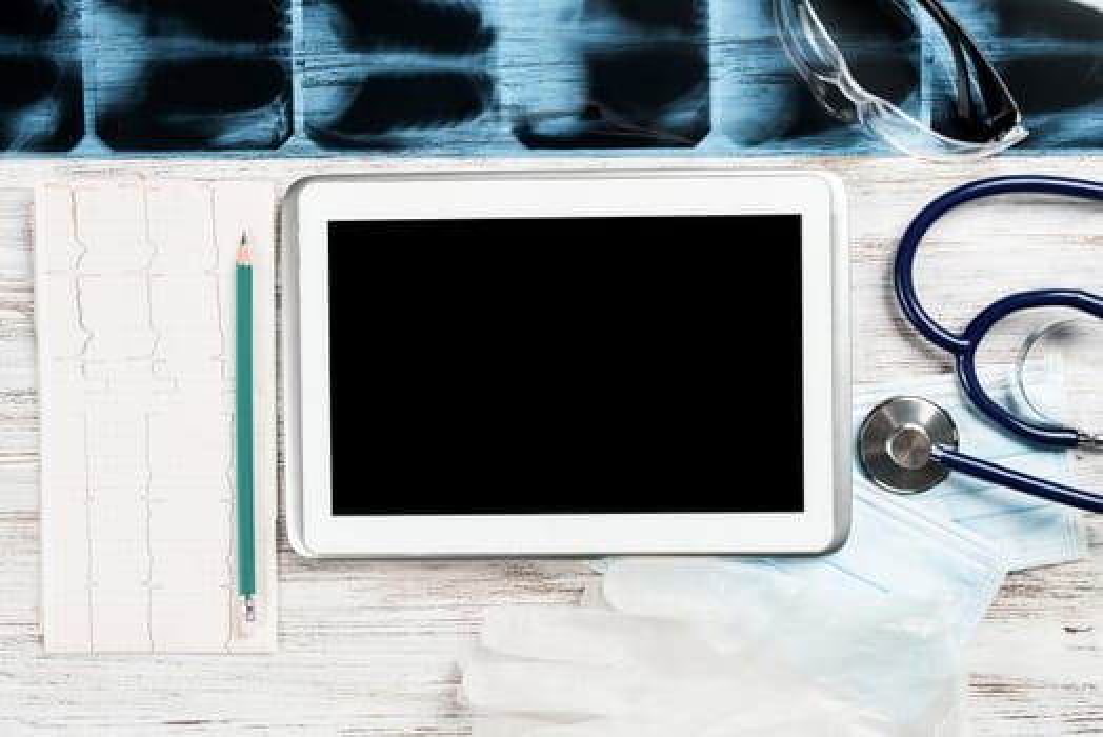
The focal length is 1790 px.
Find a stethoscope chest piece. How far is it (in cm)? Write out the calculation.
Position in the image: (906, 443)
Edge pixels: (883, 487), (929, 401)
Apparent size = √((929 − 883)² + (487 − 401)²) = 98 px
True size ≈ 4.5 cm
Depth = focal length × true size / apparent size = 1790 × 4.5 / 98 = 82.2 cm
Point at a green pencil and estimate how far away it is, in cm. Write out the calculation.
Position in the image: (245, 436)
Edge pixels: (245, 234), (249, 618)
Apparent size = √((249 − 245)² + (618 − 234)²) = 384 px
True size ≈ 17.7 cm
Depth = focal length × true size / apparent size = 1790 × 17.7 / 384 = 82.5 cm
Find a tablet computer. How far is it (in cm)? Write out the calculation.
Position in the image: (565, 365)
Edge pixels: (287, 369), (847, 361)
Apparent size = √((847 − 287)² + (369 − 361)²) = 560 px
True size ≈ 25.4 cm
Depth = focal length × true size / apparent size = 1790 × 25.4 / 560 = 81.2 cm
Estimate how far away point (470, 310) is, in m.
0.811
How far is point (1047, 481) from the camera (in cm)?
81.2
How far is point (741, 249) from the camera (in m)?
0.808
